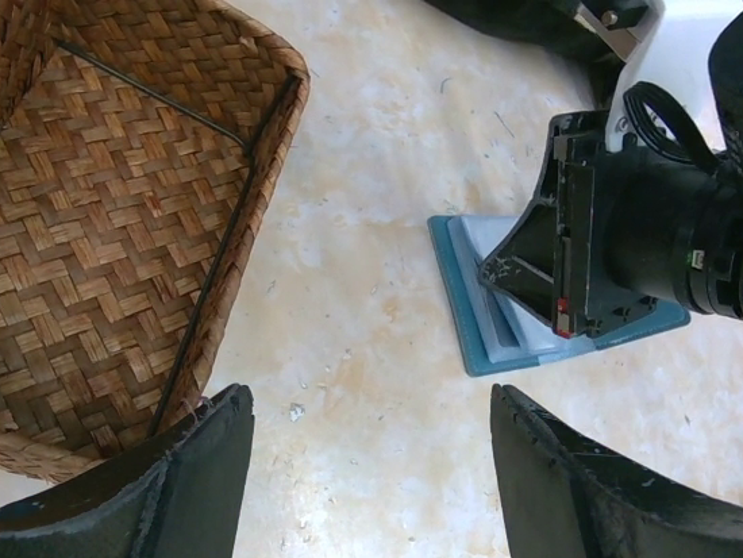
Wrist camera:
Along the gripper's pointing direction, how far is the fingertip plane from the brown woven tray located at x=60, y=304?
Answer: 8.4 centimeters
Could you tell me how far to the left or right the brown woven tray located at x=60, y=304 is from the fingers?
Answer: left: 13.2 centimeters
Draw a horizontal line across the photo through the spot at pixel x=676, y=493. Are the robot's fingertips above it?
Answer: yes
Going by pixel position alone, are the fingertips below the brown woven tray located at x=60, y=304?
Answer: yes
